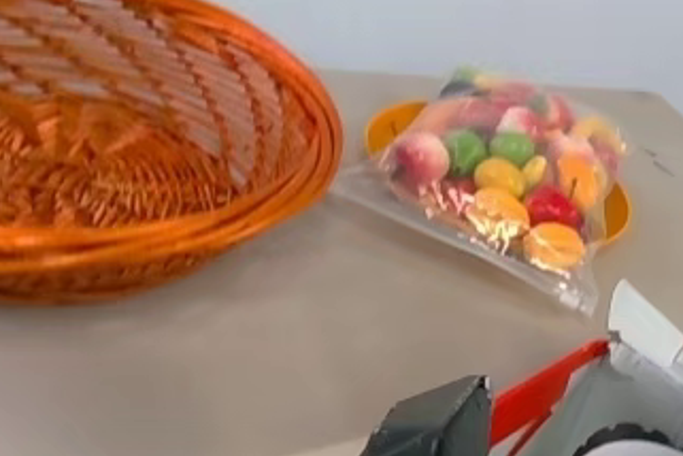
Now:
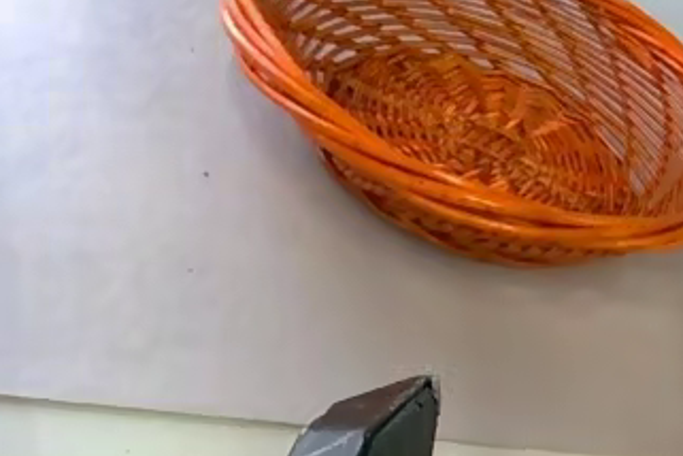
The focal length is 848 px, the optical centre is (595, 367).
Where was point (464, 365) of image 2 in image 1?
[54, 421]
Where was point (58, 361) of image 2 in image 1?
out of view
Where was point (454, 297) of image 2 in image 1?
[30, 352]
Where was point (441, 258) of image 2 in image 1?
[6, 315]
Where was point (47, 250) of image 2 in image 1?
out of view
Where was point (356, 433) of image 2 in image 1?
on the gripper
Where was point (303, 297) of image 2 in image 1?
out of view
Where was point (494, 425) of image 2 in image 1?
out of view
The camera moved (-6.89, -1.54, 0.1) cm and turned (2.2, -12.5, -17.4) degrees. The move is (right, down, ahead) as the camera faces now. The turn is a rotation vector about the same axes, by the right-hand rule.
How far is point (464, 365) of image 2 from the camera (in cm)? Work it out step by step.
Same point in image 1: (54, 421)
Lens distortion: too large to triangulate
Estimated depth ≈ 31.4 cm
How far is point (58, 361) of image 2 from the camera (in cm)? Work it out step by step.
Same point in image 1: out of view, so can't triangulate
Estimated depth ≈ 24.4 cm
